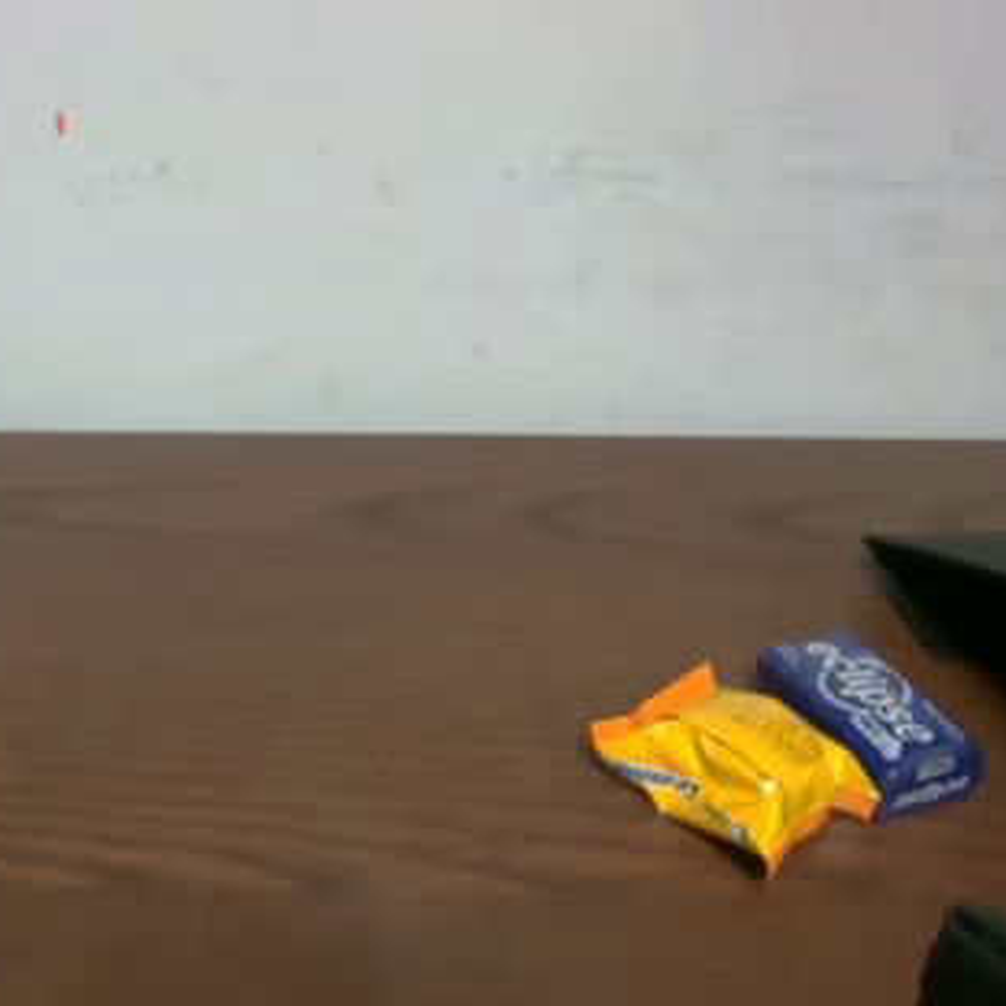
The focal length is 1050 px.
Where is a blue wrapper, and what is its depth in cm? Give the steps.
Pixel: (832, 680)
Endpoints: (806, 641), (943, 800)
Apparent size = sqrt((943 - 806)^2 + (800 - 641)^2) = 210 px
Actual size ≈ 7.2 cm
Depth = focal length * actual size / apparent size = 1050 * 7.2 / 210 = 36.0 cm
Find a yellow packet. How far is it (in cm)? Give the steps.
Pixel: (726, 758)
Endpoints: (692, 824), (780, 704)
Apparent size = sqrt((780 - 692)^2 + (824 - 704)^2) = 149 px
Actual size ≈ 5.0 cm
Depth = focal length * actual size / apparent size = 1050 * 5.0 / 149 = 35.2 cm
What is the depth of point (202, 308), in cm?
58.4
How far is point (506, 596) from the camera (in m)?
0.461
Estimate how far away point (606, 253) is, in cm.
56.3
